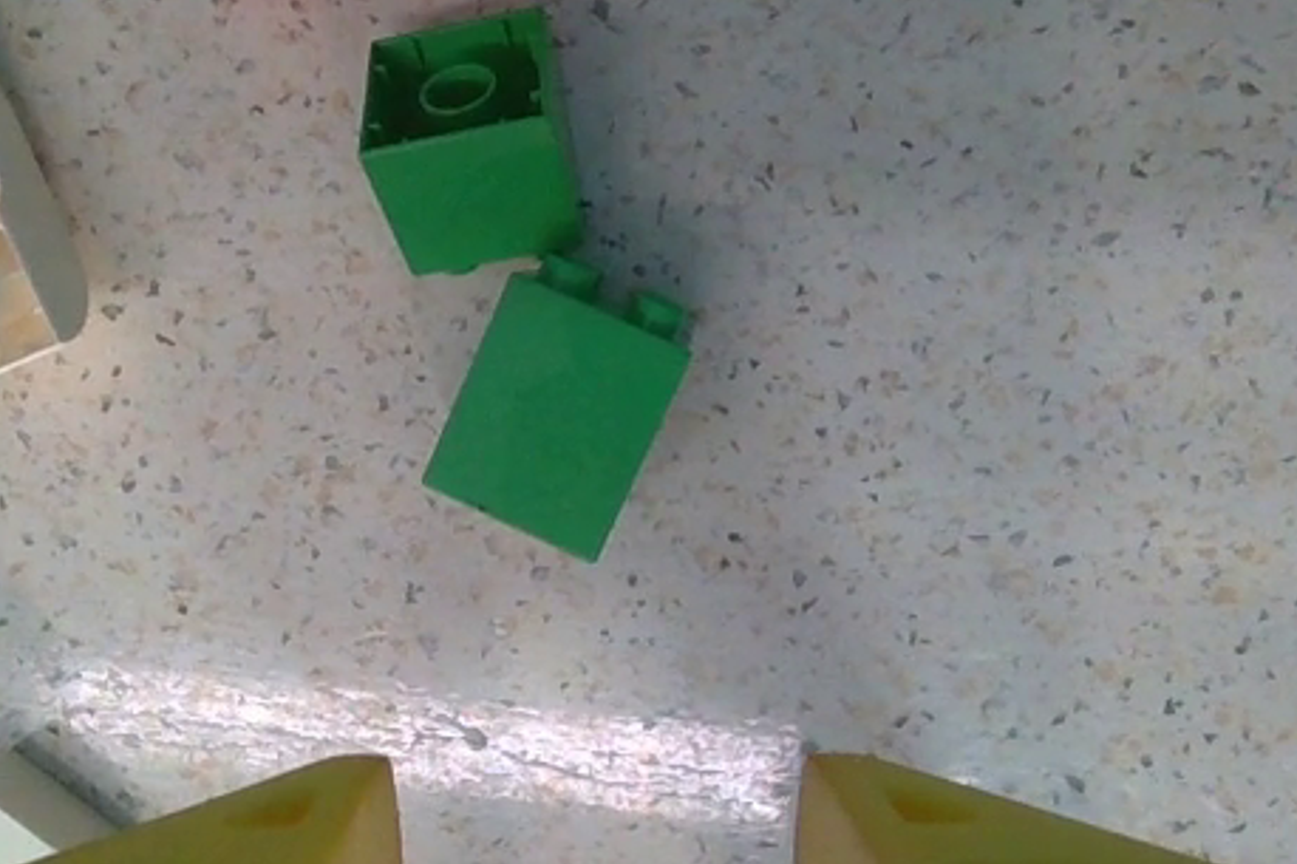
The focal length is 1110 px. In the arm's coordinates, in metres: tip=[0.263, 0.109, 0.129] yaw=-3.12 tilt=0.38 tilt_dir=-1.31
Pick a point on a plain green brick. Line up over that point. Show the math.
Plain green brick: at (556, 417)
Going straight down, the gripper lands at: (650, 522)
Gap right in the picture ≈ -0.014 m
Gap up in the picture ≈ 0.023 m
Picture right, in the arm's axes = (cos(yaw), sin(yaw)) = (cos(-3.12), sin(-3.12)) = (-1.000, -0.022)
Picture up, in the arm's axes = (-sin(yaw), cos(yaw)) = (0.022, -1.000)
Move = gap right × picture right + gap up × picture up = -0.014 × (-1.000, -0.022) + 0.023 × (0.022, -1.000) = (0.015, -0.023) m
Goal = tip + move = (0.263, 0.109) + (0.015, -0.023) = (0.278, 0.086) m
Length of the move = √(0.015² + (-0.023)²) = 0.027 m
Already lined up (within 0.02 m)? 0.027 ≥ 0.02, so no
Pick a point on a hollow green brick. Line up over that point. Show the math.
Hollow green brick: at (471, 143)
Going straight down, the gripper lands at: (650, 522)
Gap right in the picture ≈ -0.027 m
Gap up in the picture ≈ 0.067 m
Picture right, in the arm's axes = (cos(yaw), sin(yaw)) = (cos(-3.12), sin(-3.12)) = (-1.000, -0.022)
Picture up, in the arm's axes = (-sin(yaw), cos(yaw)) = (0.022, -1.000)
Move = gap right × picture right + gap up × picture up = -0.027 × (-1.000, -0.022) + 0.067 × (0.022, -1.000) = (0.028, -0.066) m
Goal = tip + move = (0.263, 0.109) + (0.028, -0.066) = (0.291, 0.043) m
Length of the move = √(0.028² + (-0.066)²) = 0.072 m
Already lined up (within 0.02 m)? 0.072 ≥ 0.02, so no
